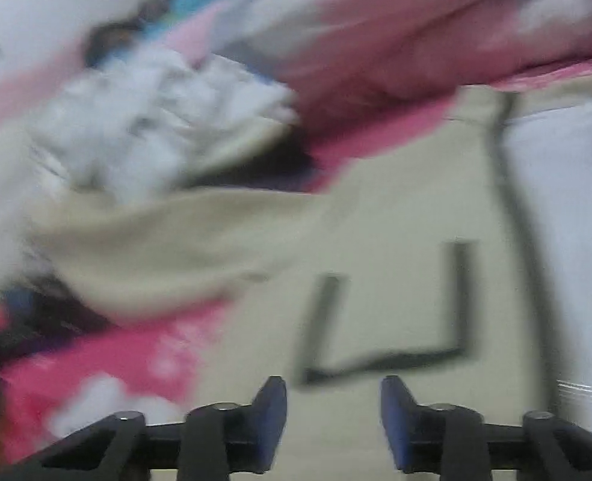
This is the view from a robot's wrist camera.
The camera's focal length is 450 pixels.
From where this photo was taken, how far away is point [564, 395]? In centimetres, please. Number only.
14.9
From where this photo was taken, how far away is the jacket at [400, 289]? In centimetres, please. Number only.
26.6
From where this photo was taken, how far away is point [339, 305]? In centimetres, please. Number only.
27.9
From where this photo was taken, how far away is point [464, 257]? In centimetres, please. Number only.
26.5
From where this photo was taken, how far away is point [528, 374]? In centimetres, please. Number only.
16.9
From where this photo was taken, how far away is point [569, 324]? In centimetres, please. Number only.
17.8
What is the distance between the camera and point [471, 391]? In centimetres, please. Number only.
17.8
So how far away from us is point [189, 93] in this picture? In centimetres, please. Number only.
51.3
